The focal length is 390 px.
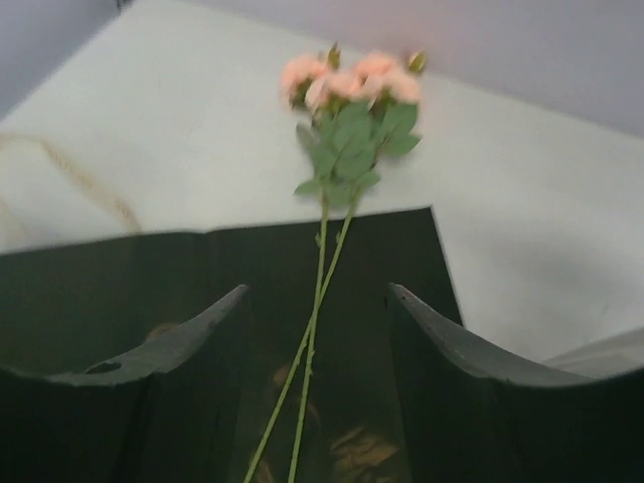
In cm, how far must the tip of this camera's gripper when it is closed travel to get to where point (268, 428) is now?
26.1

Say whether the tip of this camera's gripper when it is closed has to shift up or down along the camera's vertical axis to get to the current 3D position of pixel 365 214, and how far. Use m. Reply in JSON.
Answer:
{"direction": "up", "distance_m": 0.054}

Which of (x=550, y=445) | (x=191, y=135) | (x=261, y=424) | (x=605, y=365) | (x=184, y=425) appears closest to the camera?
(x=550, y=445)

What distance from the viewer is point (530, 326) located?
0.390 meters

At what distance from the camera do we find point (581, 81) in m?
0.465

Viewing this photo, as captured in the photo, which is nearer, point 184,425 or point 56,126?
point 184,425

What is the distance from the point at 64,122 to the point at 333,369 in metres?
0.523

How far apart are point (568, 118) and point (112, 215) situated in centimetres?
59.2

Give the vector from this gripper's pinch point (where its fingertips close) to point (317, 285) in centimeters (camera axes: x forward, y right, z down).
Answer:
(26.2, -0.5, 2.3)

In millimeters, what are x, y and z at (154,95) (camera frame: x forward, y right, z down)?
(574, -249, -224)

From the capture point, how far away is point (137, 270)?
1.455ft

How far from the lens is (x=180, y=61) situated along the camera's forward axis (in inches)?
23.72

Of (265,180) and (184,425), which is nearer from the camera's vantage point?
(184,425)

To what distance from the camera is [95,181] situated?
1.676 feet

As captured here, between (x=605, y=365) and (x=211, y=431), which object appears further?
(x=605, y=365)

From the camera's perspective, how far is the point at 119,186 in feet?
1.654

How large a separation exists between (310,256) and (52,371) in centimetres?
29.1

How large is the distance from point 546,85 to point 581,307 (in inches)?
11.03

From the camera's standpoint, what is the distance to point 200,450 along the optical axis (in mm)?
86

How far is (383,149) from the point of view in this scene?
455mm

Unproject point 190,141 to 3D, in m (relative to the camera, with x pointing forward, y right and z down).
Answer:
(0.527, -0.178, -0.142)

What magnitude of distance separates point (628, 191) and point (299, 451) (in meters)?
0.460

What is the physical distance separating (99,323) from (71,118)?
13.12 inches

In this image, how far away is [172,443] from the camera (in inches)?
2.77

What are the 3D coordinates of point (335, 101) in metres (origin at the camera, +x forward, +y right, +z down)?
(0.480, 0.015, -0.178)

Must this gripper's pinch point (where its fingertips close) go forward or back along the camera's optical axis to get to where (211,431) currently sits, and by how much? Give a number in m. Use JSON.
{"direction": "back", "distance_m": 0.055}

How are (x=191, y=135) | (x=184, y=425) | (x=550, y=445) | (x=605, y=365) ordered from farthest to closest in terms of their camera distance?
(x=191, y=135) > (x=605, y=365) > (x=184, y=425) > (x=550, y=445)
